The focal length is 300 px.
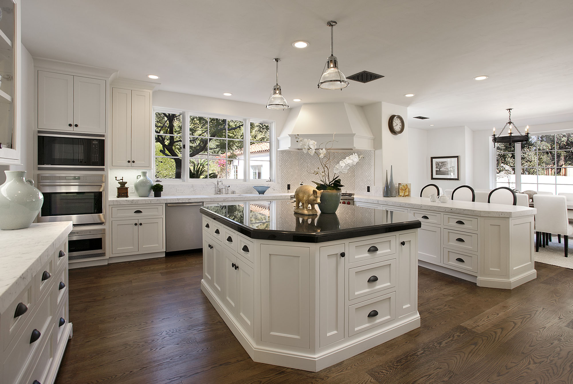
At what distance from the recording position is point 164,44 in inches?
123

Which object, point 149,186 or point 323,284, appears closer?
point 323,284

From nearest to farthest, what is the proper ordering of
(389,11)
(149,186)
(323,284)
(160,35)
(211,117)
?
(323,284) → (389,11) → (160,35) → (149,186) → (211,117)

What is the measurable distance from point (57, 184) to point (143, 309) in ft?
7.24

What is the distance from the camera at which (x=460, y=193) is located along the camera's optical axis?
509 cm

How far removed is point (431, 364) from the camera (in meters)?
1.90

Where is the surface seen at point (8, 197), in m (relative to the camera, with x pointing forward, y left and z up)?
(1.72, 1.58, -0.03)

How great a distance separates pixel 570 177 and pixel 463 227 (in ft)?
18.3

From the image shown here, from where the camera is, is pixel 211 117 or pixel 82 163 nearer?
pixel 82 163

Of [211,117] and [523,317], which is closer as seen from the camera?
[523,317]

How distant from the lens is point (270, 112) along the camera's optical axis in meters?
5.90

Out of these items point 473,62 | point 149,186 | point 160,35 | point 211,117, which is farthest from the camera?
point 211,117

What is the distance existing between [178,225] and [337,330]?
3.33 metres

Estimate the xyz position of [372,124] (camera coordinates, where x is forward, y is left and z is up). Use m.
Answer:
(5.65, -1.60, 1.26)

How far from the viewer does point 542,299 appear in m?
2.96

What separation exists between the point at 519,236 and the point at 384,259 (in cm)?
225

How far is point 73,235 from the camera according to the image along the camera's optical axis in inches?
151

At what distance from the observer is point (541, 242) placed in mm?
5137

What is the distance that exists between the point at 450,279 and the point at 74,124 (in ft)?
16.3

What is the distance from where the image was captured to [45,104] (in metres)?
3.64

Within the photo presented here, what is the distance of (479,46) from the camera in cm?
307

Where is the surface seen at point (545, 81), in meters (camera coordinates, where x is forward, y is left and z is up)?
(4.19, -3.59, 1.54)

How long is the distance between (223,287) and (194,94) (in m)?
3.74
